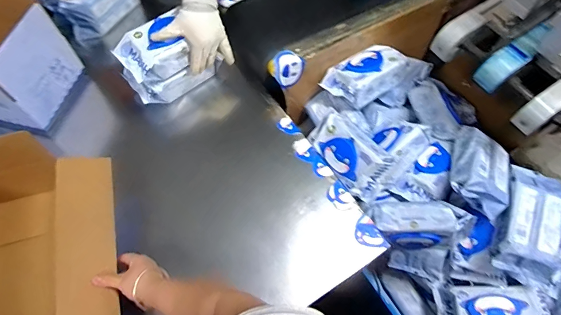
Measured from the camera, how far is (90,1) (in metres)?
0.934

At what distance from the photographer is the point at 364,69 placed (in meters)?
0.902

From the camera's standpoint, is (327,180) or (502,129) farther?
(502,129)

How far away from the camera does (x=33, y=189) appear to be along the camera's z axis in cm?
77.4

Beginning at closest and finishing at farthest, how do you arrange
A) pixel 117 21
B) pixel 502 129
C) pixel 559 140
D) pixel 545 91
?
pixel 545 91 → pixel 117 21 → pixel 502 129 → pixel 559 140

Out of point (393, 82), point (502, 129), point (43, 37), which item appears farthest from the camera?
point (502, 129)

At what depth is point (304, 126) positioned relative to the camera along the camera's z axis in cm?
105.6

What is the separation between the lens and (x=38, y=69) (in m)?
0.790

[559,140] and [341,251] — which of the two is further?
[559,140]

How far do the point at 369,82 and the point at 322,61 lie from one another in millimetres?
126

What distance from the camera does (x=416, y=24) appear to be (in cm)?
104.6

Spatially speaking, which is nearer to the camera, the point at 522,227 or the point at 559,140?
the point at 522,227

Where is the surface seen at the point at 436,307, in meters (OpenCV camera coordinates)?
(0.373, 0.357, 0.883)

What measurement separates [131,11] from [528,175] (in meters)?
1.111

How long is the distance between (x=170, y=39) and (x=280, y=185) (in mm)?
393

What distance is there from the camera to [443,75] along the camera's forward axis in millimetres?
1282

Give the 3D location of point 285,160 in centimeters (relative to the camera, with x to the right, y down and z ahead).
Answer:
(1.1, 0.7, 83.0)

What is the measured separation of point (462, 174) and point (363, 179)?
0.212 meters

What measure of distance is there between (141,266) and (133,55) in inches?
17.86

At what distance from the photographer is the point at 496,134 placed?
1.214 metres

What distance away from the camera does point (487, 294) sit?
0.826 meters

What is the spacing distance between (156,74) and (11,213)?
41.8 cm

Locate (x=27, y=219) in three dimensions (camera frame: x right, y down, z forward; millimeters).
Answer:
(-528, 129, 779)
